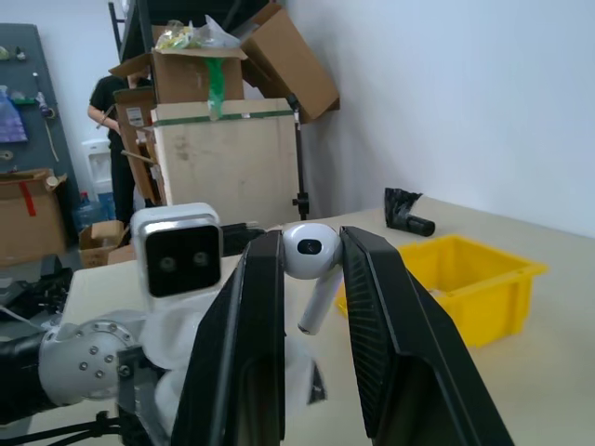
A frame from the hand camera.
Estimate depth: point <203, 330>.
Depth: 2.6 inches.
From the camera's point of view, which is nearer: point <394, 317> or point <398, 203>?
point <394, 317>
Which of point <72, 394> and point <231, 282> is at the front, depth-wise?
Point <231, 282>, it seems.
Would you say point <244, 125> sits under 28 inches away from the camera?
no
How far into the scene is point <75, 394>, counting from the camera?
I'd estimate 9.6 inches.
I'd like to know the distance between point <394, 317> and point <75, 394>.
They're about 10.3 inches apart.
How long would a straight line from point <203, 330> to point <244, 125> be?
Roughly 39.1 inches in a straight line.
